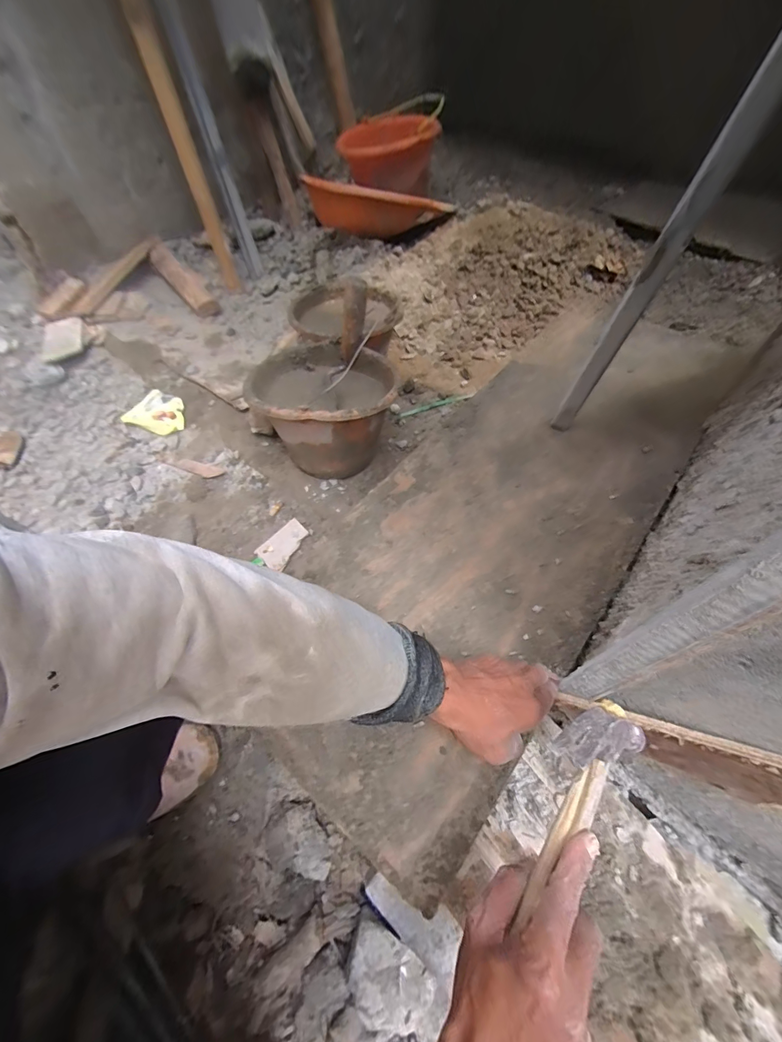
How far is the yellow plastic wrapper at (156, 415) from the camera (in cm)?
87.2
